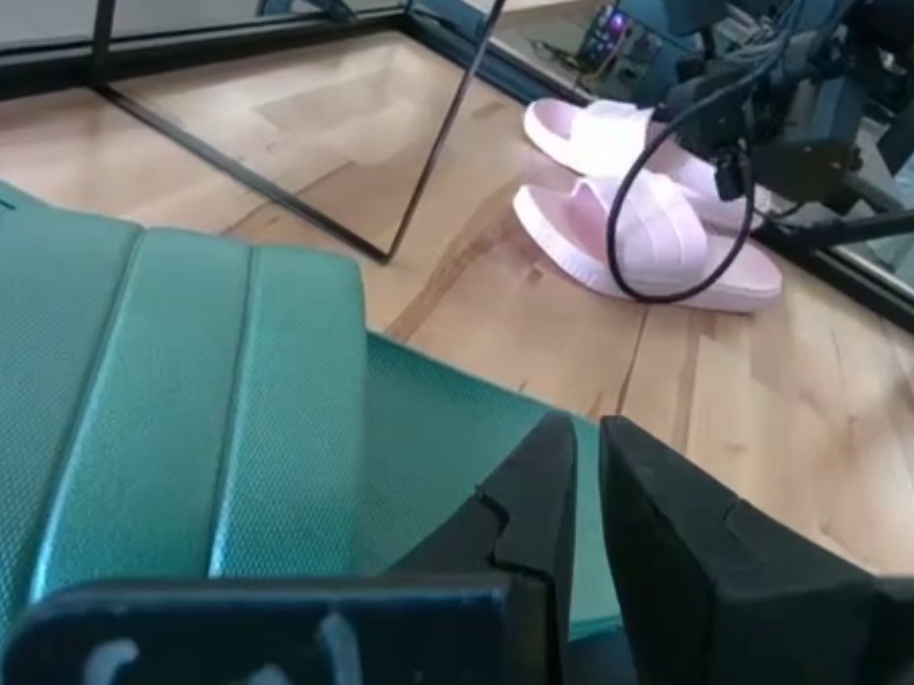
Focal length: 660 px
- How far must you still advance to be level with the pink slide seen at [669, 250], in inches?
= 14.3
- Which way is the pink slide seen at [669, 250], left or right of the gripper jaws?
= right
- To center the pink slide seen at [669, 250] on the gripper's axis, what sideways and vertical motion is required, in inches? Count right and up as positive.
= 3.5, -2.1
